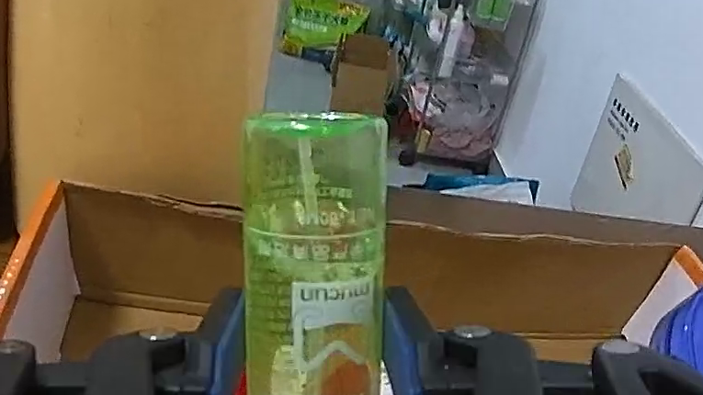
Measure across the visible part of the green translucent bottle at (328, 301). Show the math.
Real span ≈ 2.9 cm
Endpoints: (244, 300), (383, 302)
Span in the image = √((383 − 244)² + (302 − 300)²) = 139 px
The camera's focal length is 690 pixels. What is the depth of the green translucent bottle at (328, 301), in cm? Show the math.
Depth = focal length × real span / span in the image = 690 × 2.9 / 139 = 14.4 cm
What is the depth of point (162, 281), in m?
0.32
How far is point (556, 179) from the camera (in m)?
1.64
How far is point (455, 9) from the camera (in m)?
1.93
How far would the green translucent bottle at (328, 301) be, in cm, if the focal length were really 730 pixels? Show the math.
Depth = focal length × real span / span in the image = 730 × 2.9 / 139 = 15.2 cm
